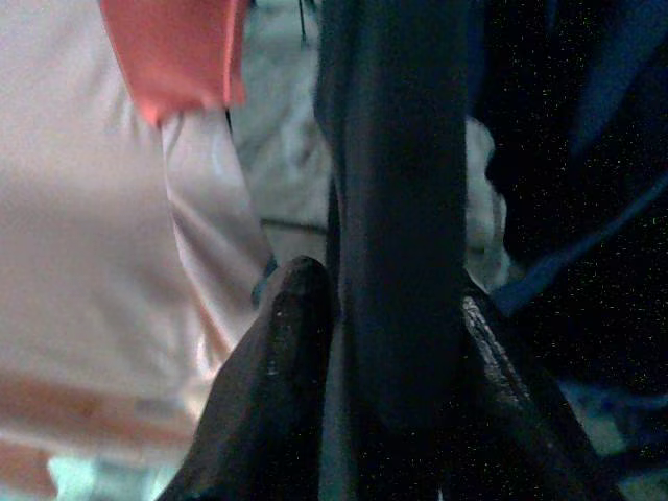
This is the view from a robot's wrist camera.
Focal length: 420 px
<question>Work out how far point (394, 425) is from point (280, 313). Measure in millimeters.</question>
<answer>24</answer>
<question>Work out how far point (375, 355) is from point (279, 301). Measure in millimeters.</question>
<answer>18</answer>
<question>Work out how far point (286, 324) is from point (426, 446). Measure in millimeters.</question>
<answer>27</answer>
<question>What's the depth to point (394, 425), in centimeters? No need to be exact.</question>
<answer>6</answer>
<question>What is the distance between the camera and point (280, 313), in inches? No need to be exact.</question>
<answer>3</answer>
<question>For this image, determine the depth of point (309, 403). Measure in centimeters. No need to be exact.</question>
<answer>6</answer>
